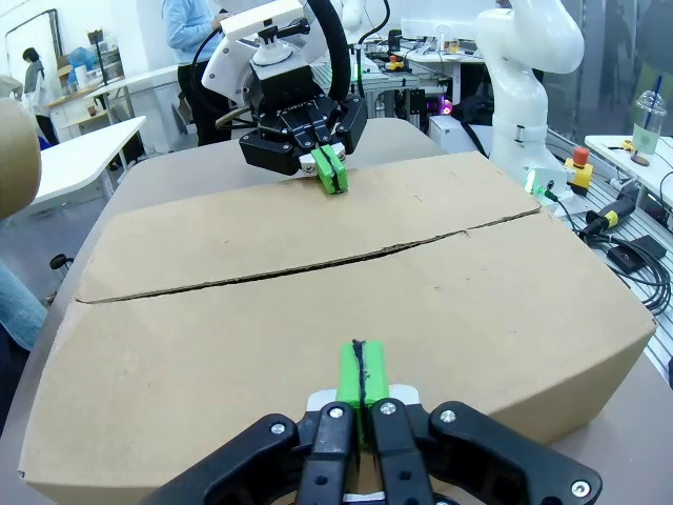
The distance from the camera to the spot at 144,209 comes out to 31 cm.
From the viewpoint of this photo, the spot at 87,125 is 340 cm away.
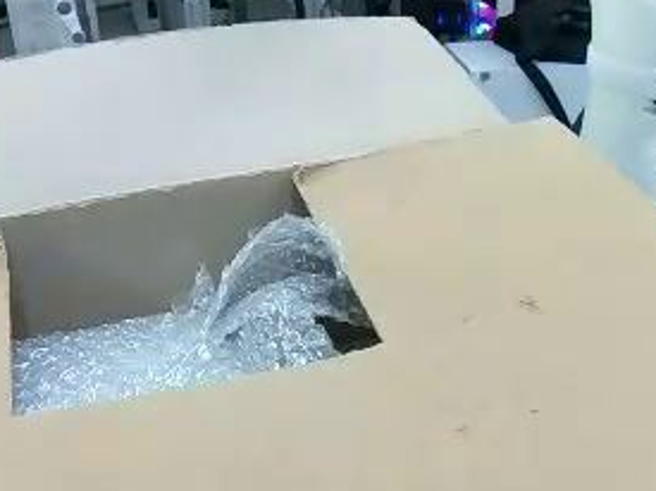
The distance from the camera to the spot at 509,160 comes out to 34 cm.
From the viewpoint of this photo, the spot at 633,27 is 68 cm away.
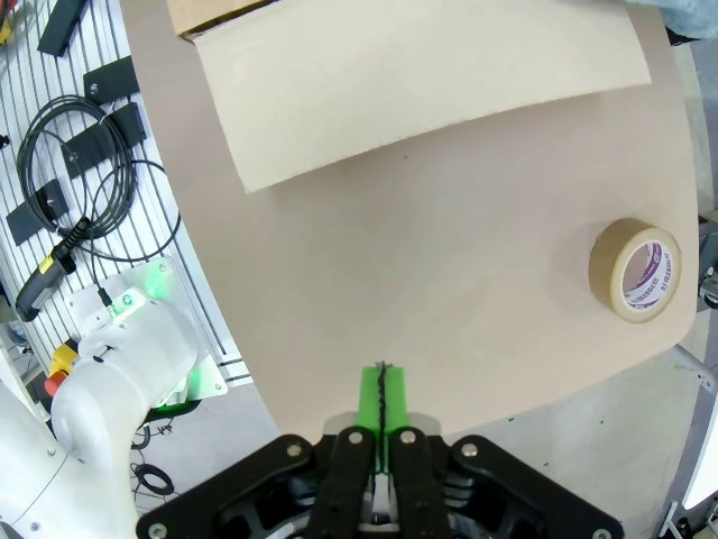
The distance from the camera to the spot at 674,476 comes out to 180 cm.
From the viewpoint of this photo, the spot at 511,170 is 37 cm away.
